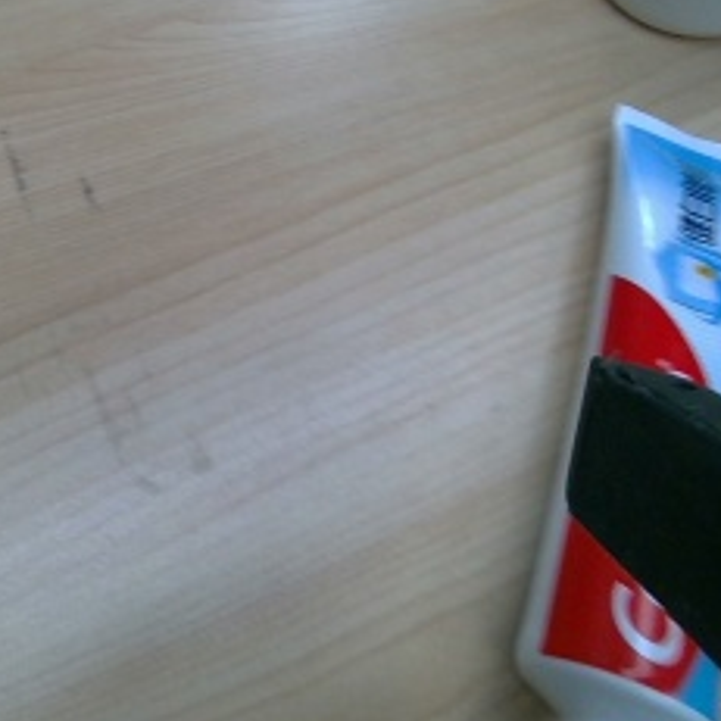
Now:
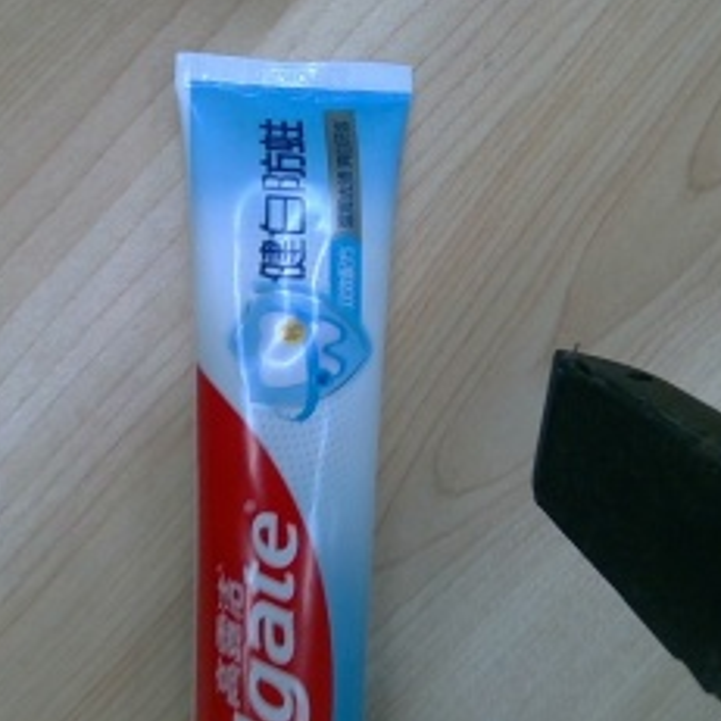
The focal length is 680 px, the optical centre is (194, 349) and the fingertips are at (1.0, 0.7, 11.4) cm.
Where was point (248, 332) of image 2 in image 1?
[668, 258]
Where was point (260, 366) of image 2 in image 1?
[677, 280]
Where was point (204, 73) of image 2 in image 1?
[638, 123]
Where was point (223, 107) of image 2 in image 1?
[651, 144]
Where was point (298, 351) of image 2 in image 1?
[709, 281]
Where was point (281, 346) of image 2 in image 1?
[696, 275]
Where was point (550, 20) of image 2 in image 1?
out of view
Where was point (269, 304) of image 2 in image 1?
[687, 250]
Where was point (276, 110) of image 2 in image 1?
[689, 160]
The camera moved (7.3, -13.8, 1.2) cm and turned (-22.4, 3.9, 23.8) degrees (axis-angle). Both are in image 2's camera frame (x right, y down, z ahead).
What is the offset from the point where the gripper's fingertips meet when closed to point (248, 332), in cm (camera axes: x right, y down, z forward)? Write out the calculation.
In image 1: (668, 258)
Lens distortion: small
With the camera's turn undone = (668, 258) rotated by (22.4, -3.9, -23.8) degrees = (543, -244)
Parallax in y = -244 − 332 = -576 px
Pixels from centre = -244 − 349 = -593 px
Depth = (focal length × move down − pixels from centre × move ahead) / parallax = (680 × (-13.8) − (-593) × 1.2) / (-576) = (-9384 − (-711.6)) / (-576) = -8672.4 / (-576) = 15.1 cm
Right of the camera = (x − centre x) × depth / focal length = (248 − 194) × 15.1 / 680 = 1.2 cm
Down from the camera = (y − centre y) × depth / focal length = (332 − 349) × 15.1 / 680 = -0.4 cm
From the fingertips = (right, down, depth) − fingertips = (1.2, -0.4, 15.1) − (1.0, 0.7, 11.4) = (0.2, -1.1, 3.7) cm
Between the fingers? no
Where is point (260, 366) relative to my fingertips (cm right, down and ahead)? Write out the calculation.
In image 1: (677, 280)
Lens distortion: small
With the camera's turn undone = (677, 280) rotated by (22.4, -3.9, -23.8) degrees = (557, -219)
Parallax in y = -219 − 366 = -585 px
Pixels from centre = -219 − 349 = -568 px
Depth = (focal length × move down − pixels from centre × move ahead) / parallax = (680 × (-13.8) − (-568) × 1.2) / (-585) = (-9384 − (-681.6)) / (-585) = -8702.4 / (-585) = 14.9 cm
Right of the camera = (x − centre x) × depth / focal length = (260 − 194) × 14.9 / 680 = 1.4 cm
Down from the camera = (y − centre y) × depth / focal length = (366 − 349) × 14.9 / 680 = 0.4 cm
From the fingertips = (right, down, depth) − fingertips = (1.4, 0.4, 14.9) − (1.0, 0.7, 11.4) = (0.4, -0.3, 3.5) cm
Between the fingers? no
